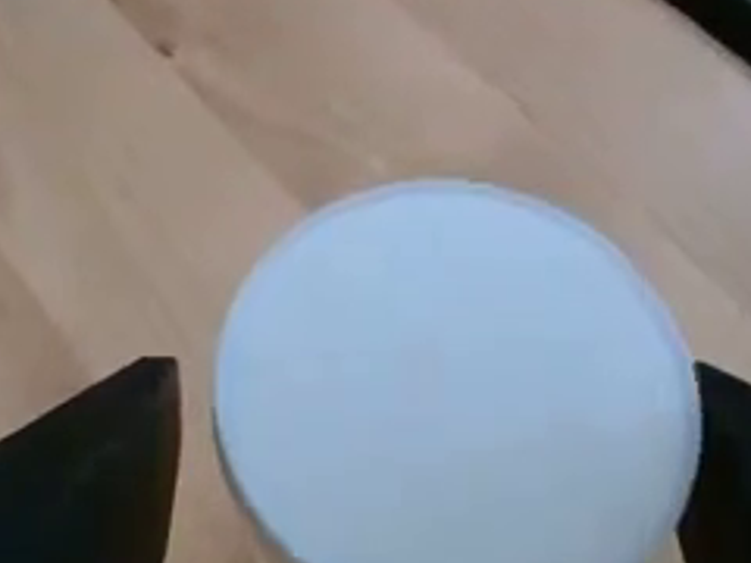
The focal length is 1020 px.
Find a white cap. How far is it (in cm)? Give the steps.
Pixel: (458, 389)
Edge pixels: (214, 408), (696, 408)
Size in the image = 696 - 214 = 482 px
Actual size ≈ 4.3 cm
Distance = focal length * actual size / size in the image = 1020 * 4.3 / 482 = 9.1 cm
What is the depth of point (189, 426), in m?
0.16
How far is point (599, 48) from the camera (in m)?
0.20
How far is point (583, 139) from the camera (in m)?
0.19
